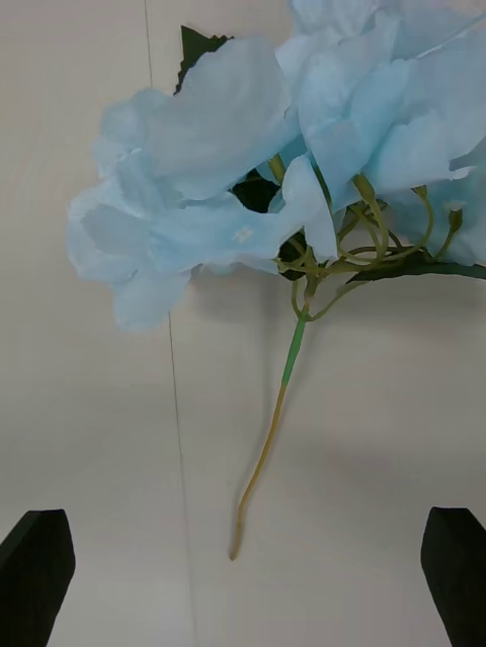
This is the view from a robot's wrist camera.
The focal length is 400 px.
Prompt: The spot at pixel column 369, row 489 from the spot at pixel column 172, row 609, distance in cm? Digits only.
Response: 20.7

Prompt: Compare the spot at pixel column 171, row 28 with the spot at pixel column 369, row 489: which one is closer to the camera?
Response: spot at pixel column 171, row 28

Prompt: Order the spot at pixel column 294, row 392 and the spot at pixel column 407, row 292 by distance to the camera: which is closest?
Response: spot at pixel column 407, row 292

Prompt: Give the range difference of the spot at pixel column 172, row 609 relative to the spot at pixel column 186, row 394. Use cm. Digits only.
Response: 8.1

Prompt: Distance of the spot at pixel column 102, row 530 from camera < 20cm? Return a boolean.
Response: false

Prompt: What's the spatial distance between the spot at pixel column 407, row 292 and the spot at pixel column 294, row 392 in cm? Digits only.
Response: 8.0

